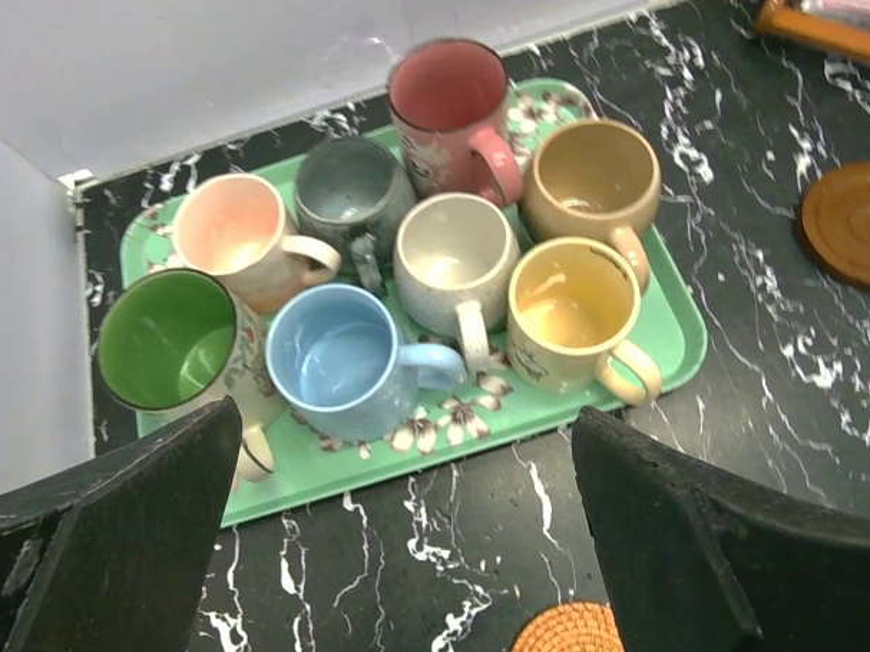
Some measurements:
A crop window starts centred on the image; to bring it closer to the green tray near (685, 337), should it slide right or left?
Right
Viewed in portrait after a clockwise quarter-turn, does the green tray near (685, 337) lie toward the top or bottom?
Bottom
